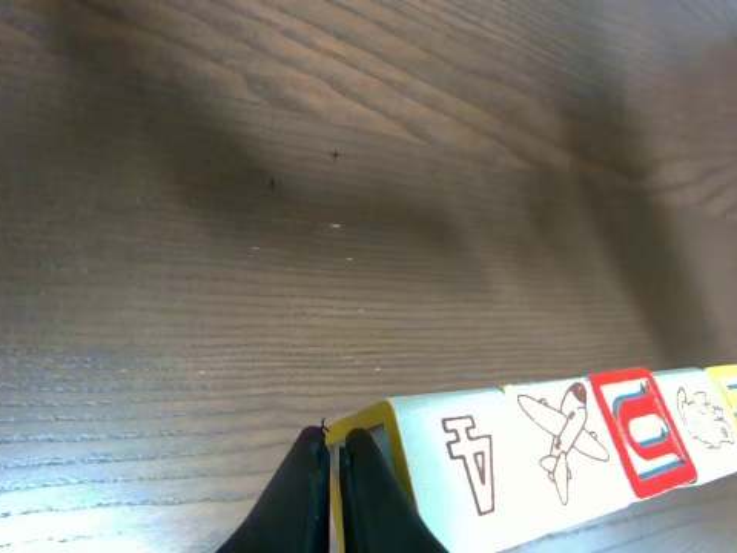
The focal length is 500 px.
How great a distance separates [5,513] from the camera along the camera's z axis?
16.2cm

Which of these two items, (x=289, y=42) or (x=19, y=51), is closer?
(x=19, y=51)

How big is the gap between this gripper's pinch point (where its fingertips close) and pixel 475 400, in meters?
0.032

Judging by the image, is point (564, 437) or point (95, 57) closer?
point (564, 437)

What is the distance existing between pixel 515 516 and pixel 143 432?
0.150m

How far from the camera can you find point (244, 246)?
21.8 centimetres

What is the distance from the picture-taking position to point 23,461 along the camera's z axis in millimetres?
166

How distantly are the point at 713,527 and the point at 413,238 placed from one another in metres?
0.427

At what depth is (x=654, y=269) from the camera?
0.430 meters

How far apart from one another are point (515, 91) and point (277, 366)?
9.34 inches

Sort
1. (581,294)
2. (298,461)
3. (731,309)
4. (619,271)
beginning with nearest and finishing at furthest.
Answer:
1. (298,461)
2. (581,294)
3. (619,271)
4. (731,309)

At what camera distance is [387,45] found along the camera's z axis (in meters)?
0.270

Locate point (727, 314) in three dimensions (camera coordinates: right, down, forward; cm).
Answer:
(35.1, 3.7, 50.8)

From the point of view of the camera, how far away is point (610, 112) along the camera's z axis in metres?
0.399

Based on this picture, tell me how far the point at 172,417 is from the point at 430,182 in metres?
0.181

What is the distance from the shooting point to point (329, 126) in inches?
9.71

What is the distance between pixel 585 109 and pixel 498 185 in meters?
0.119

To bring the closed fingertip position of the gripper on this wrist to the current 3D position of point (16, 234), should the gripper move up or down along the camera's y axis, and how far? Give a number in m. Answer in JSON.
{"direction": "up", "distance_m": 0.049}

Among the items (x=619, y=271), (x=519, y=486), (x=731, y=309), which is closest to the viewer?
(x=519, y=486)

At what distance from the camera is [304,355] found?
0.234 m

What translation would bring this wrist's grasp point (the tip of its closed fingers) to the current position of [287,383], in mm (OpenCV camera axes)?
(-30, 15, 133)

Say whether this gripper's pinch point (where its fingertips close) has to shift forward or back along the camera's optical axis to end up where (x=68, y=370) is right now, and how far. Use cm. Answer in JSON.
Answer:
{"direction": "forward", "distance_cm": 8.1}

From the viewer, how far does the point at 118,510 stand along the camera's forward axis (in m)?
0.183

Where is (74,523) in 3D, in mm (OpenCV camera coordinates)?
(-108, 91, 175)

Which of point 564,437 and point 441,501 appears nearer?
point 441,501

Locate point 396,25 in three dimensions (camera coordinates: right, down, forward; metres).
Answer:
(0.015, -0.138, 0.274)

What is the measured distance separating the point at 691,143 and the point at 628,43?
0.124 metres
